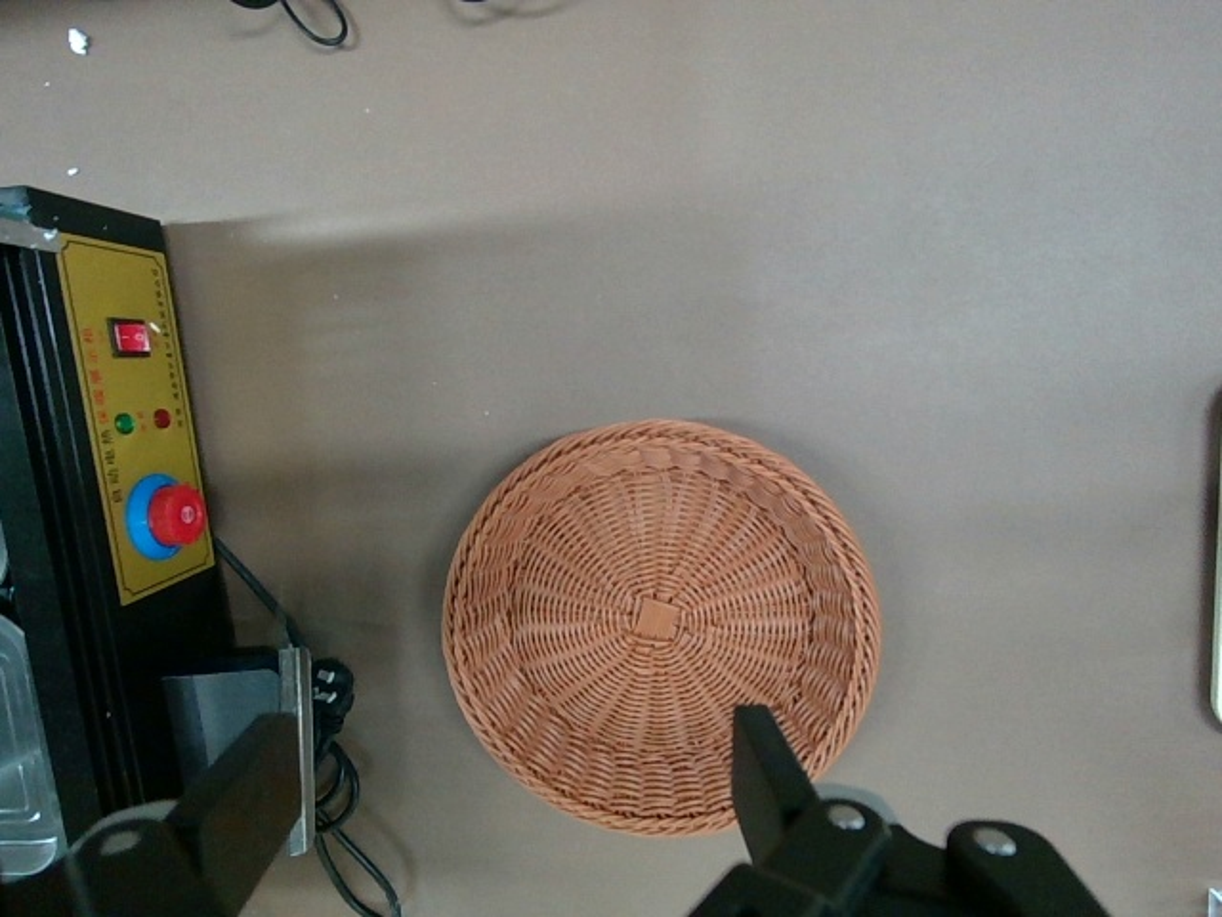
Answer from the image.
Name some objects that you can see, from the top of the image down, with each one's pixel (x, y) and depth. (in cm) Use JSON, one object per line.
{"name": "black yellow control box", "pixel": [113, 585], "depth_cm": 46.1}
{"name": "round wicker basket", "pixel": [611, 606], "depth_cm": 53.8}

